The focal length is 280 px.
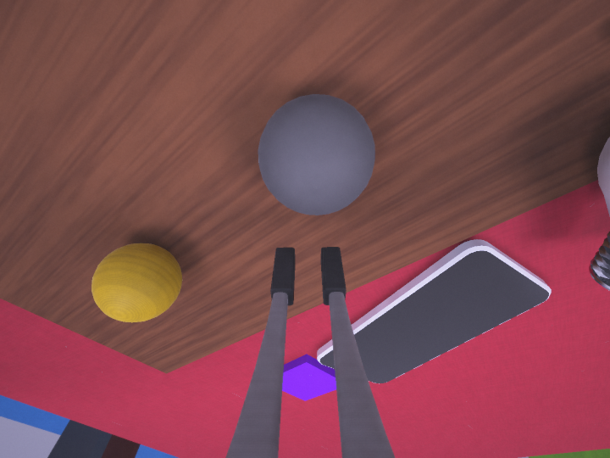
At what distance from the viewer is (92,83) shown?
0.10 meters

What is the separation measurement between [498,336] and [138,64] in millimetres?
266

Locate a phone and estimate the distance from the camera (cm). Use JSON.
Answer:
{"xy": [442, 309], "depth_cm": 17.3}

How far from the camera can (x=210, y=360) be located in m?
0.24

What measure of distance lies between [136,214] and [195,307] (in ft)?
0.26

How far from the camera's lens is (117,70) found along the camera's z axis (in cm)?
10.2

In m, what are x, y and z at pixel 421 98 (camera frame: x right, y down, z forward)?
(0.044, -0.049, 0.105)

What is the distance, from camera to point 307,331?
206 mm

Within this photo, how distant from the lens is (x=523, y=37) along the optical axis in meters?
0.09

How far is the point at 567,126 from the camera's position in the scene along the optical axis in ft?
0.36

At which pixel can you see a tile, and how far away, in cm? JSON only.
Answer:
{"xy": [307, 378], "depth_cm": 23.9}

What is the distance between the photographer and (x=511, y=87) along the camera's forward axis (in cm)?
10.2

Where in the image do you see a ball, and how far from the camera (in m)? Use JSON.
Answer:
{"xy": [316, 154], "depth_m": 0.079}

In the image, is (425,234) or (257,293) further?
(257,293)

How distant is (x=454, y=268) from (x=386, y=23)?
0.12 meters

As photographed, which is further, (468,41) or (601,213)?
(601,213)

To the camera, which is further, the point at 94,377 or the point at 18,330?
the point at 94,377

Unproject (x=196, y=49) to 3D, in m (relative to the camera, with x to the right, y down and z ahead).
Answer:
(-0.038, -0.063, 0.097)

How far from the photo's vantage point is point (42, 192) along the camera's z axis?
135 mm

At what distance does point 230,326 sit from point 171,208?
0.10 meters
